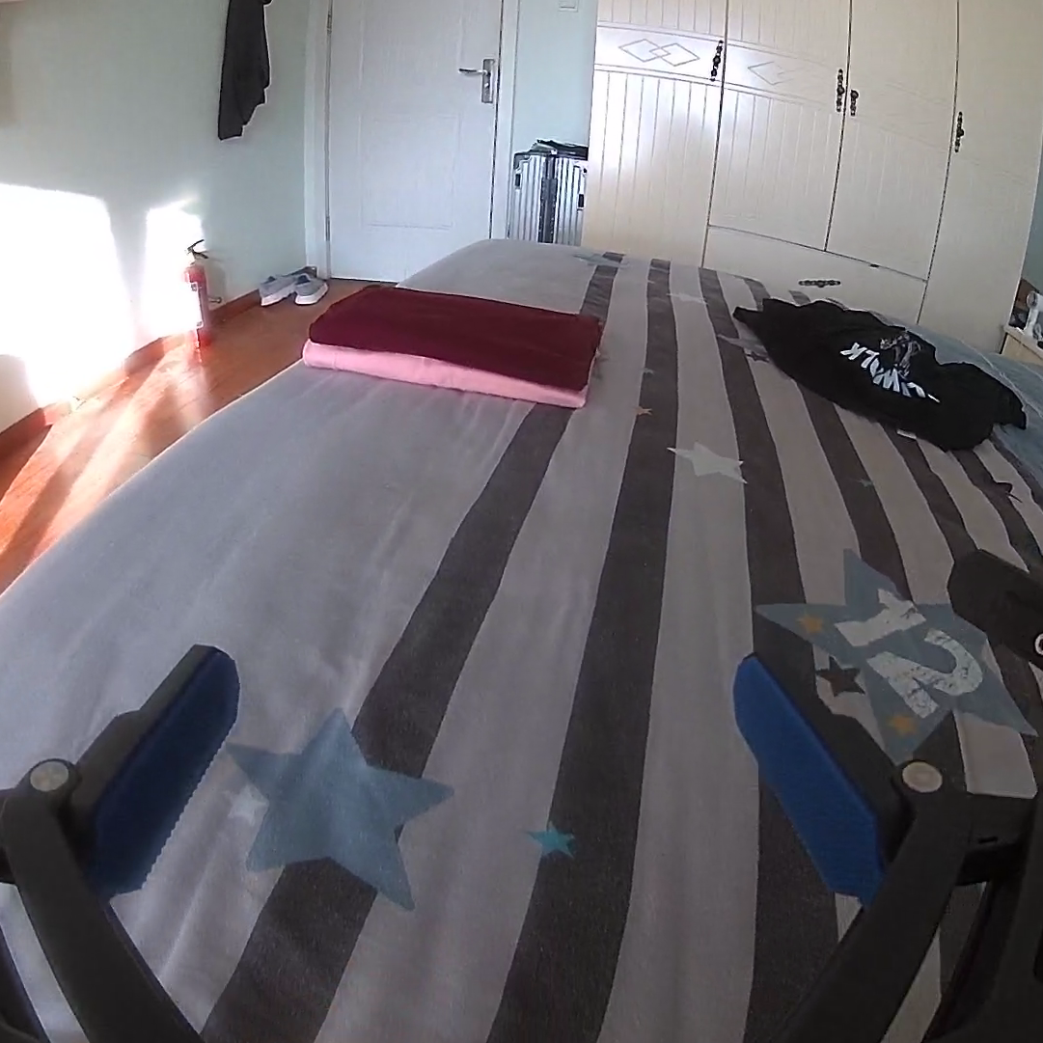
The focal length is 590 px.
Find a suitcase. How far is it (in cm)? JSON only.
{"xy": [548, 195], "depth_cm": 181.1}
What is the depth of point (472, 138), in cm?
214.5
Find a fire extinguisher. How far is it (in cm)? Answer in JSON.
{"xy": [198, 291], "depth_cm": 184.1}
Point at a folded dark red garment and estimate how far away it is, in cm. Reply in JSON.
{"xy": [456, 330], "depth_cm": 63.2}
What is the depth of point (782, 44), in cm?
125.1
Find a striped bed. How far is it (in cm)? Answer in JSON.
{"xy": [408, 537], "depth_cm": 41.8}
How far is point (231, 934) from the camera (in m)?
0.177
